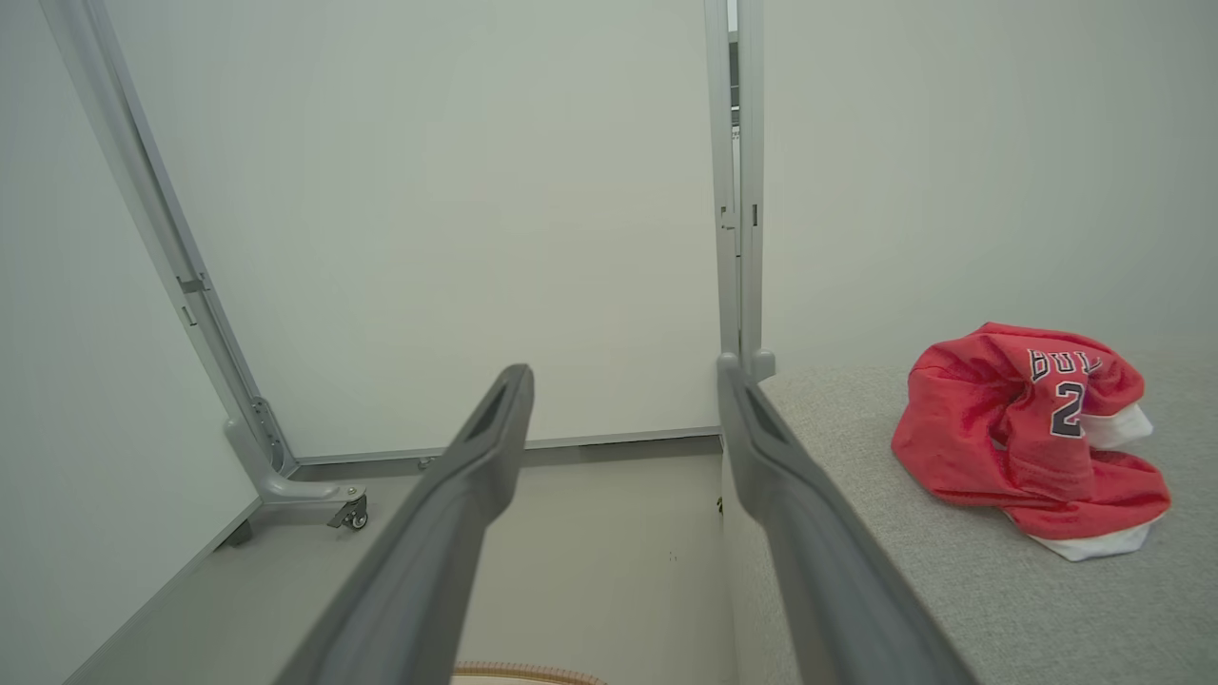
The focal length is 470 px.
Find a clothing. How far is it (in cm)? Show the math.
Location: (1025, 393)
Opposite edges: (1005, 512), (1087, 339)
Size in the image = √((1087 - 1005)² + (512 - 339)²) = 191 px
Actual size ≈ 12.1 cm
Depth = focal length × actual size / size in the image = 470 × 12.1 / 191 = 29.8 cm
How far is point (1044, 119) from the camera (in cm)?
67.5
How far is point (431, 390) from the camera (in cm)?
93.4
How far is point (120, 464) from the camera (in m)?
0.65
